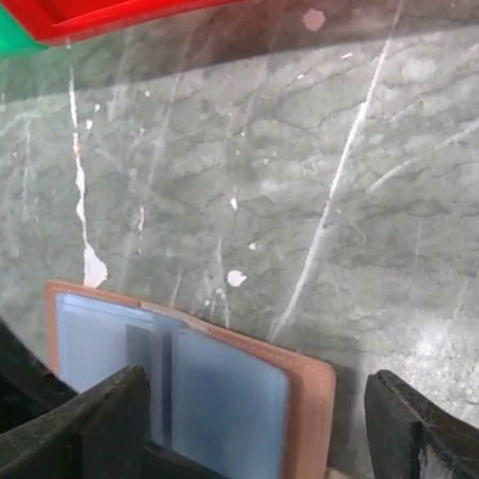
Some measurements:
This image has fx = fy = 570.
Hey, is the card holder located at column 225, row 377 within 1 inch of your fingertips right now?
no
